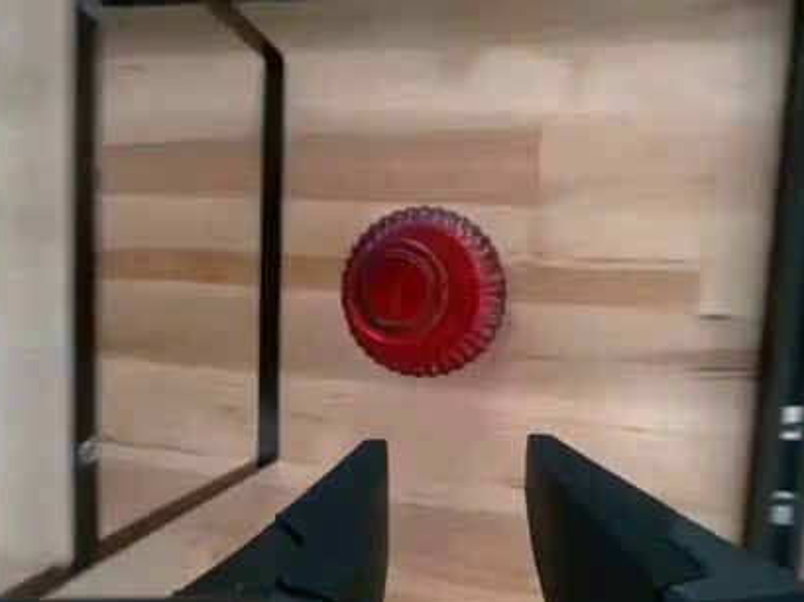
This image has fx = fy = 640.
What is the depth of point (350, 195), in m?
0.312
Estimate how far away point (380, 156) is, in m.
0.308
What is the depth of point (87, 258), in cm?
18.5
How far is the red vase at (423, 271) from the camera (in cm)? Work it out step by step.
Actual size ≈ 5.7 cm
Edge pixels: (423, 207), (423, 376)
Size in pixels = 376 − 207 = 169 px
Distance = focal length × actual size ÷ size in pixels = 640 × 5.7 ÷ 169 = 21.6 cm
